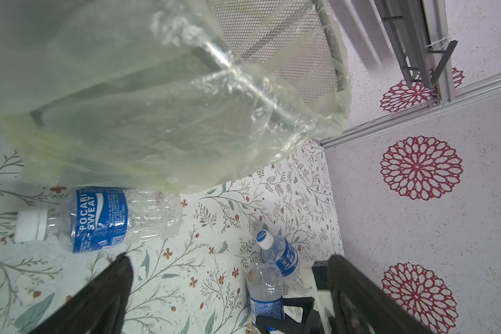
Should the TCP slide left or right to align with the Pocari Sweat bottle at pixel 263,278?
=> Right
With 0.07 m more along my pointing direction, would I still be short of the Pocari Sweat bottle at pixel 263,278? Reply YES or NO.
=> YES
In the image, to point at the Pocari Sweat bottle at pixel 263,278, up or down for the end effector?
=> Down
